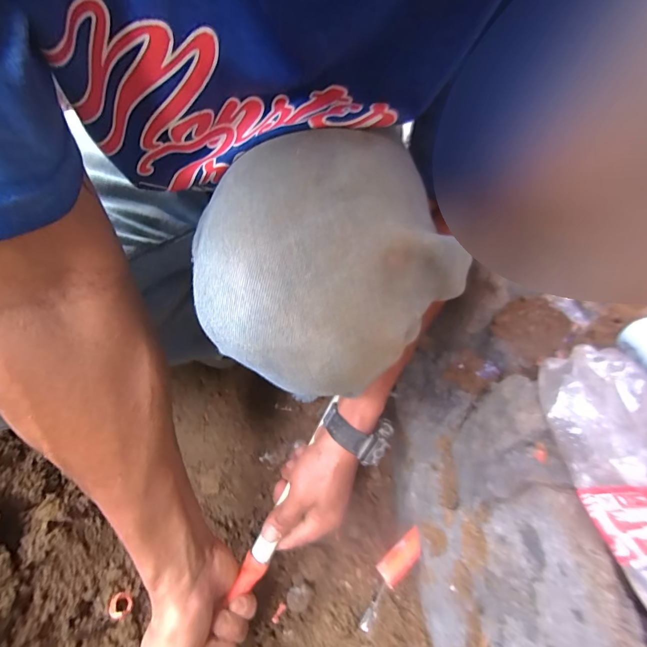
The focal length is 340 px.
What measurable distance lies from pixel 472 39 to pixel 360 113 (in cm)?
6.8

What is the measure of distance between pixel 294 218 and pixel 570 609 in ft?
0.836

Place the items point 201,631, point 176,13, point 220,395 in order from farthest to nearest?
point 220,395 → point 201,631 → point 176,13

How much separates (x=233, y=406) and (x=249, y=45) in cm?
46.6

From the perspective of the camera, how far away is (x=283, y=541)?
36.2 centimetres

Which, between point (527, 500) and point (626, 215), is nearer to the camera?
point (527, 500)

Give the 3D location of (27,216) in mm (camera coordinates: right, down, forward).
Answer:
(-137, -50, 158)

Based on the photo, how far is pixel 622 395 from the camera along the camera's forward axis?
220 millimetres

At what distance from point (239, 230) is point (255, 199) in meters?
0.020

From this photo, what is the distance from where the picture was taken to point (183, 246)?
0.337 metres

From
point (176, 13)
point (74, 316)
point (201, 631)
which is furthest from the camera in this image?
point (201, 631)

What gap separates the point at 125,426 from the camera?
0.740 ft

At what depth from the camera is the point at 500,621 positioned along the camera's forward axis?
25.2 cm

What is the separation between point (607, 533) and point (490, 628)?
15.3 cm

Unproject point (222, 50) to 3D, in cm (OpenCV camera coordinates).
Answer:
(-5.4, -14.7, 18.4)

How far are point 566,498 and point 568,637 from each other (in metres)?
0.070

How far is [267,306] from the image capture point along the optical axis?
154 mm

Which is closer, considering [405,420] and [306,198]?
[306,198]

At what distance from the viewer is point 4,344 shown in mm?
176

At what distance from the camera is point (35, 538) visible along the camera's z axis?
13.43 inches

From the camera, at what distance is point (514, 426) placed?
0.251m

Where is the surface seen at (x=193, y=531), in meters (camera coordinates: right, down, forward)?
(-0.113, 0.181, 0.296)

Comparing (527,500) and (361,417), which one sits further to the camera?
(361,417)
